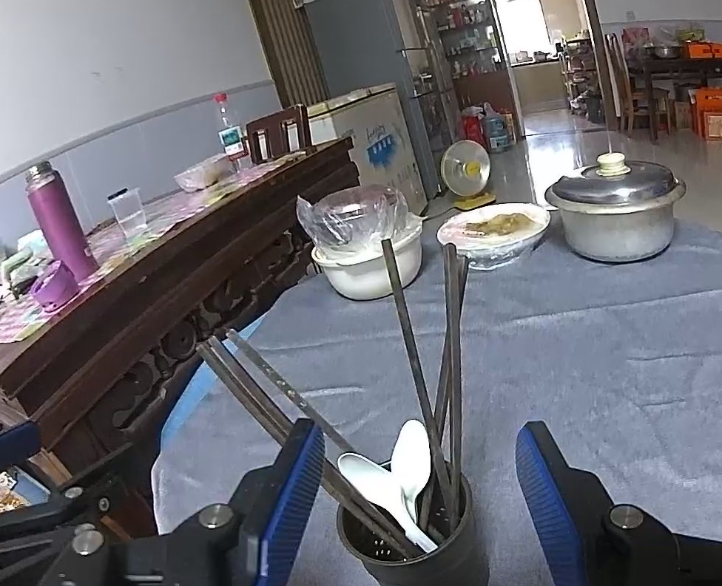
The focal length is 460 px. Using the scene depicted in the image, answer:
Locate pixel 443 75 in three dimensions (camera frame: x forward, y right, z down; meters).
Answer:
(3.782, 0.707, -2.002)

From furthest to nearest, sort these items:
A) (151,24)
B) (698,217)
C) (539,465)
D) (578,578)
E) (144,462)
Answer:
(698,217) → (151,24) → (144,462) → (539,465) → (578,578)

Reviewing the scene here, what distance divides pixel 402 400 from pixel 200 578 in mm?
427

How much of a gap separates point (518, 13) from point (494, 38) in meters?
0.512

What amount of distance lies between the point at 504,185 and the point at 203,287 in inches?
112.64

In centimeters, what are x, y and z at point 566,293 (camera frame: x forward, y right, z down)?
(56.1, 27.1, -0.1)

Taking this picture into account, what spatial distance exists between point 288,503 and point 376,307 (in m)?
0.592

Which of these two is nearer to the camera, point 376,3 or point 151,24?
point 151,24

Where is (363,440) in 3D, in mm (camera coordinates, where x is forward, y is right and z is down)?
(446, 1, 149)

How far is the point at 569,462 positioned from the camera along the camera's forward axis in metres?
0.335

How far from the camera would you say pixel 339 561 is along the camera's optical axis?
32.3cm

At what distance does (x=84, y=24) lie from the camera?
1361 mm

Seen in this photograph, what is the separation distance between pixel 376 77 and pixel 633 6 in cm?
290.6

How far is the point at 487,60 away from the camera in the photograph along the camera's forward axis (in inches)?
165.74

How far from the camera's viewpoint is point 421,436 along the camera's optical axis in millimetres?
259

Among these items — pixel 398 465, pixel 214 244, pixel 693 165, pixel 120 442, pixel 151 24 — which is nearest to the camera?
pixel 398 465

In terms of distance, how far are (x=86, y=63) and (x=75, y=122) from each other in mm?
269

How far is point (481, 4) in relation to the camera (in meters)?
3.902

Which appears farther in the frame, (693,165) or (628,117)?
(628,117)

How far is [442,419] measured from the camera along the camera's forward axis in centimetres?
25.8

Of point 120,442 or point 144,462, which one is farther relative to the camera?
point 120,442

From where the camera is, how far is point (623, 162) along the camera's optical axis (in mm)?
579

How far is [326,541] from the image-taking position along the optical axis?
1.134ft
